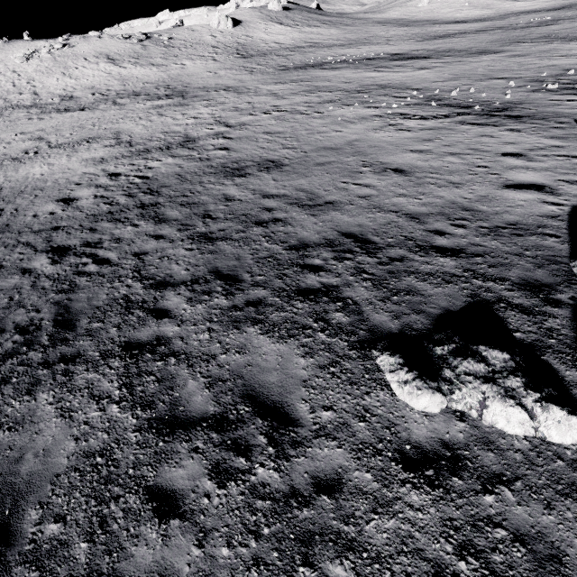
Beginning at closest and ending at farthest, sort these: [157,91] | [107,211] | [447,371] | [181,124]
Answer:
[447,371], [107,211], [181,124], [157,91]

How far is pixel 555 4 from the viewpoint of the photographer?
63562 mm

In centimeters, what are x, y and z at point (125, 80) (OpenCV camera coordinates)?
(-2073, -2647, 3675)

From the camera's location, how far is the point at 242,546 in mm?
3658

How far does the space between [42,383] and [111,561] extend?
12.3 ft

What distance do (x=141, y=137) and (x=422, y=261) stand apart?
2167 centimetres

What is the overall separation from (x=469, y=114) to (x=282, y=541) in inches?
850

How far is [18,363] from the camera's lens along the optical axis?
20.3ft

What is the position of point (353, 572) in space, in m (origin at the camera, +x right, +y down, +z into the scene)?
(0.76, 3.31, 3.37)

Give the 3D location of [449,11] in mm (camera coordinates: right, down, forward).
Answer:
(40720, -70148, 73000)

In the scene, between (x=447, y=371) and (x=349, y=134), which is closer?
(x=447, y=371)

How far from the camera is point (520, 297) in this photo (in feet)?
21.1

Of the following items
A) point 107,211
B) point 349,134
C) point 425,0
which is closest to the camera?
point 107,211

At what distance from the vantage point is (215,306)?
7137 mm

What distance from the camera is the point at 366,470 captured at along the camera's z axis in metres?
4.15

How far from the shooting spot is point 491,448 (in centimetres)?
418

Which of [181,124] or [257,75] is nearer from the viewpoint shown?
[181,124]

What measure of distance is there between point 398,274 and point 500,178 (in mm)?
7555

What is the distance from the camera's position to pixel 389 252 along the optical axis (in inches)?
324

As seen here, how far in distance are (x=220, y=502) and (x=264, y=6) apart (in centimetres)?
9380

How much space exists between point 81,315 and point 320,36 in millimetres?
66214

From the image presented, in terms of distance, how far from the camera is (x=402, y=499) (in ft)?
12.6

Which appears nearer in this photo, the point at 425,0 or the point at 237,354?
the point at 237,354
